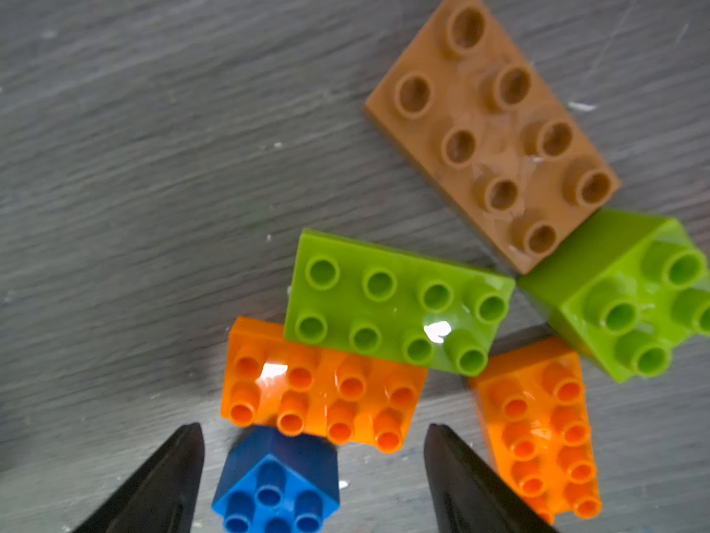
Let me know the depth of point (632, 323). Round it. -> 8 centimetres
Let me know the depth of point (136, 511). Round it. -> 6 centimetres
Let me know the depth of point (656, 496). Round it. -> 13 centimetres
Let me know the depth of point (366, 56). Round it. -> 8 centimetres
Let me know the depth of point (239, 76). Round it. -> 8 centimetres
Let me know the depth of point (179, 325). Round it. -> 10 centimetres
the depth at point (485, 49)? Round it. -> 7 centimetres
How far does point (485, 49) sit from point (632, 323)? Round it. -> 7 centimetres
